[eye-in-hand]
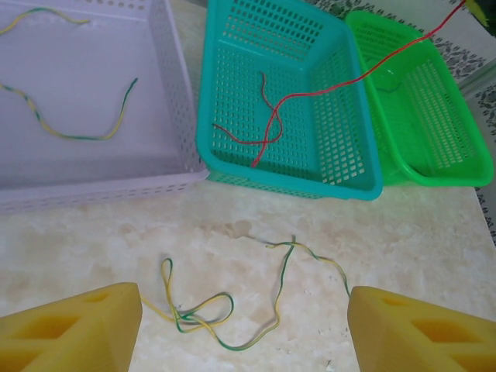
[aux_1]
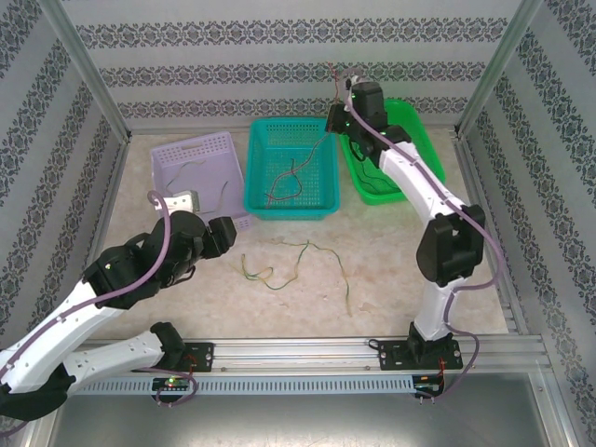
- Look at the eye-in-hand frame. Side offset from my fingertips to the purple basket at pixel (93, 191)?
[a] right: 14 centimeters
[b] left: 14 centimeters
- [b] left: 14 centimeters
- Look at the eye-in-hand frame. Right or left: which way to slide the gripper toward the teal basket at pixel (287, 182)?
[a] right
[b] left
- [a] right
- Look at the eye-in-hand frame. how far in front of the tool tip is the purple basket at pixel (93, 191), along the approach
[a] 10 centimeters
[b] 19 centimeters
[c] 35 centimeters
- [b] 19 centimeters
